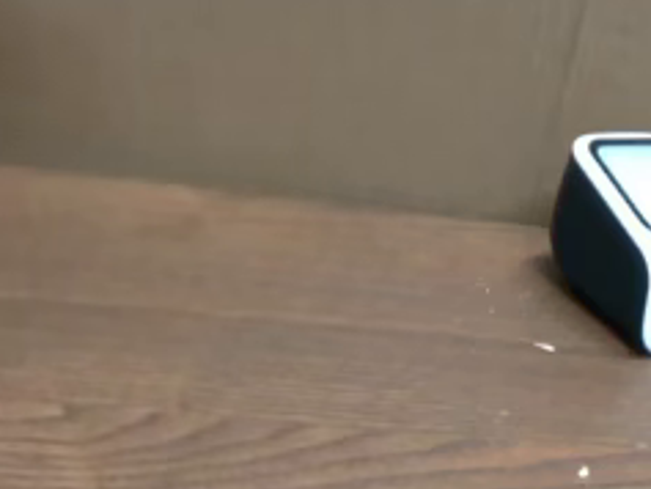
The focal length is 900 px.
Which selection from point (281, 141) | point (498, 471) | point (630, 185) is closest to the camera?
point (498, 471)

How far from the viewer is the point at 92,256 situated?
1.708 feet

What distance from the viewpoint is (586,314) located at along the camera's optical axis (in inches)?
20.48

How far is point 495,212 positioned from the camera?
64.1cm

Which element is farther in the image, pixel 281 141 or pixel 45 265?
pixel 281 141

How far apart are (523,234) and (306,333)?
0.708 feet

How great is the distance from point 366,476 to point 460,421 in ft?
0.212

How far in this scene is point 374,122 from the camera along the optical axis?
61.6 centimetres

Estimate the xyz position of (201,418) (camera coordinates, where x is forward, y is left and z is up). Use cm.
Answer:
(39.8, 5.4, -7.7)

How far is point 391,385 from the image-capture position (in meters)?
0.434

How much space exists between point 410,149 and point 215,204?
5.42 inches

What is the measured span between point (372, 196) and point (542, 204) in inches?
4.82

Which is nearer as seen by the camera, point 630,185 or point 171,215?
point 630,185

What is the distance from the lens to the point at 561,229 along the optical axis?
54.1 cm

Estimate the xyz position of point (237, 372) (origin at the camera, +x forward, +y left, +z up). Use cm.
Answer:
(43.2, 4.1, -6.2)

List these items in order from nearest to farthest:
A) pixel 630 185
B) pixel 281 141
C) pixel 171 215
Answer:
pixel 630 185 < pixel 171 215 < pixel 281 141

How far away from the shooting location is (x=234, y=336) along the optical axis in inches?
18.09

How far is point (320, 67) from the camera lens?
0.603 metres

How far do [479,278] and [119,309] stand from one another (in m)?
0.214

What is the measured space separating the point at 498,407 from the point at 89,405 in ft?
0.619

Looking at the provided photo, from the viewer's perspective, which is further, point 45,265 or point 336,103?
point 336,103

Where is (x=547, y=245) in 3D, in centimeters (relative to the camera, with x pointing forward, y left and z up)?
(60.6, -15.4, -0.1)

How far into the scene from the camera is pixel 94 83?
0.616m
